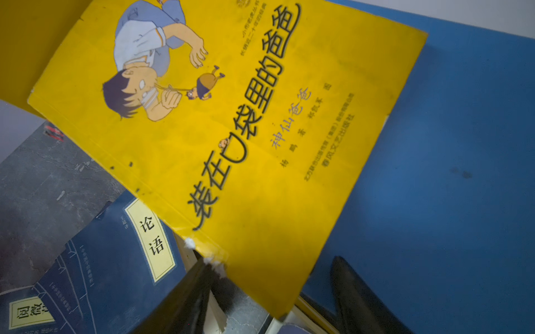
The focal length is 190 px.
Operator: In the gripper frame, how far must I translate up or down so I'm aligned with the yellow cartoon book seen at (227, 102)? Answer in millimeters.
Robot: The gripper should go 68 mm up.
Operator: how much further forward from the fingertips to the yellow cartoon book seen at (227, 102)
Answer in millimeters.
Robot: The yellow cartoon book seen at (227, 102): 46 mm.
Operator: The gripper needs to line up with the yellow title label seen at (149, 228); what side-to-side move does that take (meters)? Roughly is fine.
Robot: Approximately 0.14 m to the left.
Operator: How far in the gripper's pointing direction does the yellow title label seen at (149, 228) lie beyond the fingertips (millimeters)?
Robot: Approximately 103 mm.
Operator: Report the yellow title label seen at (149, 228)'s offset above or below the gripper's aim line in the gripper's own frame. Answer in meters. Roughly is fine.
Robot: You'd move 0.08 m down.
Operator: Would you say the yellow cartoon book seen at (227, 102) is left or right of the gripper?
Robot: Left, that's it.
